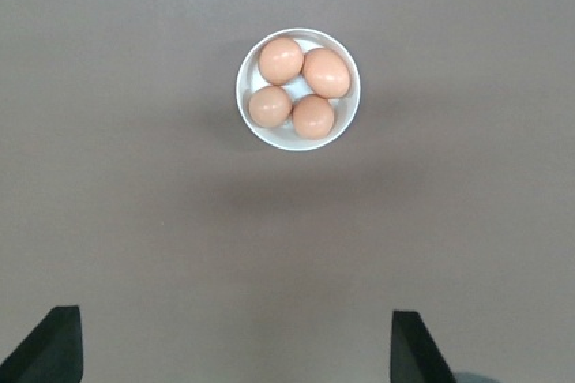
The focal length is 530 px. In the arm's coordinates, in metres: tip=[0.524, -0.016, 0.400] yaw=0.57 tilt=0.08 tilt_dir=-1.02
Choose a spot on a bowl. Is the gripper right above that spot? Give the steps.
Bowl: pixel (282, 136)
Going straight down, the gripper lands at: (261, 118)
Gap right in the picture ≈ 0.020 m
Gap up in the picture ≈ -0.021 m
Picture right, in the arm's axes = (cos(yaw), sin(yaw)) = (cos(0.57), sin(0.57)) = (0.842, 0.540)
Picture up, in the arm's axes = (-sin(yaw), cos(yaw)) = (-0.540, 0.842)
Move = gap right × picture right + gap up × picture up = 0.020 × (0.842, 0.540) + (-0.021) × (-0.540, 0.842) = (0.028, -0.007) m
Goal = tip + move = (0.524, -0.016) + (0.028, -0.007) = (0.552, -0.023) m
Distance to move = √(0.028² + (-0.007)²) = 0.029 m
Lined up (within 0.02 m)? 0.029 ≥ 0.02, so no
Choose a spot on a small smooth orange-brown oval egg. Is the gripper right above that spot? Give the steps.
Small smooth orange-brown oval egg: pixel (280, 62)
Going straight down, the gripper lands at: (261, 118)
Gap right in the picture ≈ 0.018 m
Gap up in the picture ≈ 0.054 m
Picture right, in the arm's axes = (cos(yaw), sin(yaw)) = (cos(0.57), sin(0.57)) = (0.842, 0.540)
Picture up, in the arm's axes = (-sin(yaw), cos(yaw)) = (-0.540, 0.842)
Move = gap right × picture right + gap up × picture up = 0.018 × (0.842, 0.540) + 0.054 × (-0.540, 0.842) = (-0.014, 0.055) m
Goal = tip + move = (0.524, -0.016) + (-0.014, 0.055) = (0.510, 0.039) m
Distance to move = √((-0.014)² + 0.055²) = 0.057 m
Lined up (within 0.02 m)? 0.057 ≥ 0.02, so no
